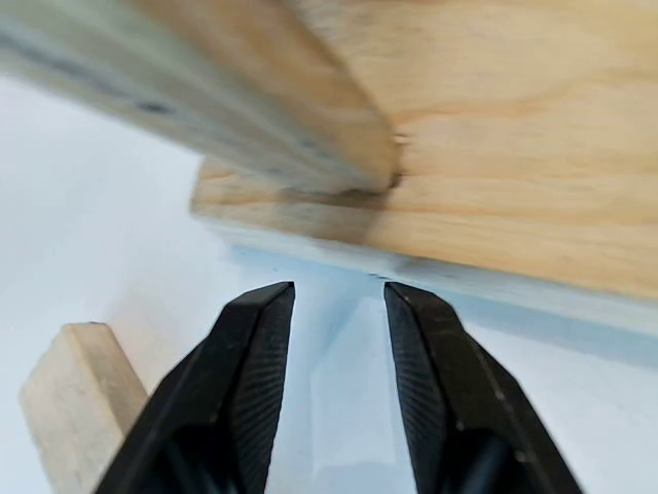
> What distance is point <536, 322> from the camera at?
(A) 0.5 inches
(B) 3.4 inches
(C) 1.8 inches
(D) 1.0 inches
B
> Please report the distance between the lens and point <403, 261>.
(A) 5.9 inches
(B) 3.6 inches
B
> Which is the more distant of point <288, 328> and point <362, 274>?
(A) point <362, 274>
(B) point <288, 328>
A
